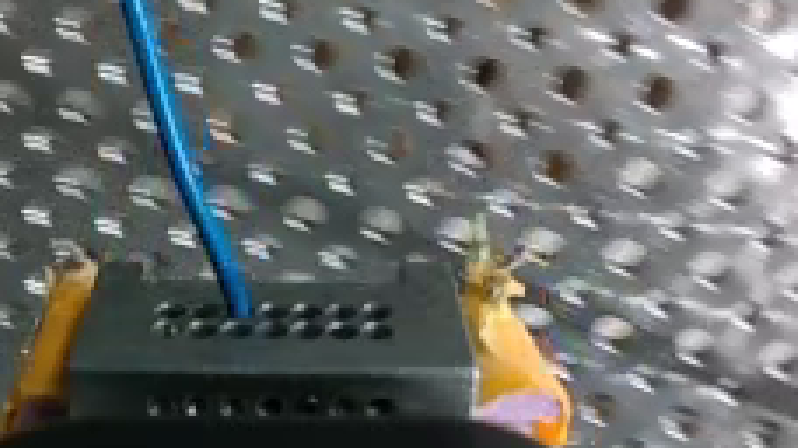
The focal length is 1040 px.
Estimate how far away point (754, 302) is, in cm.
25.9
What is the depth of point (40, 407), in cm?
11.5
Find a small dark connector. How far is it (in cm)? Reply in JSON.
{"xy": [267, 341], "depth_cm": 11.5}
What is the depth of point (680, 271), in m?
0.260
